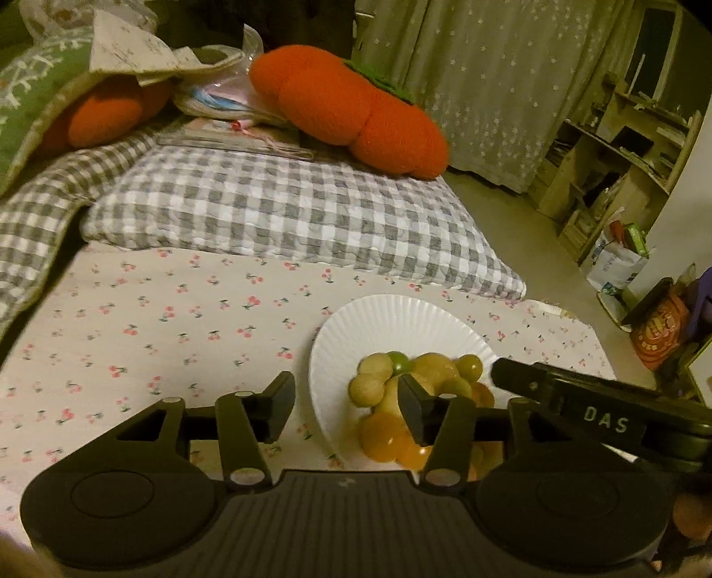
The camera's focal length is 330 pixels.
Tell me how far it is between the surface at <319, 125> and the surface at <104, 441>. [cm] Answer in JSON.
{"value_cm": 42.8}
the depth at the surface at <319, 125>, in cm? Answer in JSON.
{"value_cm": 39.1}
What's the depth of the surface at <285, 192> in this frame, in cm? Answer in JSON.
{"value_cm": 36.5}
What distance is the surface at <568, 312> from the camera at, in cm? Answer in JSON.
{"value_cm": 46.8}
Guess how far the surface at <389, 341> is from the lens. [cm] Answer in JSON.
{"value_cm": 29.8}
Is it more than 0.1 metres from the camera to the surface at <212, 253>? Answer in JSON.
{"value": true}
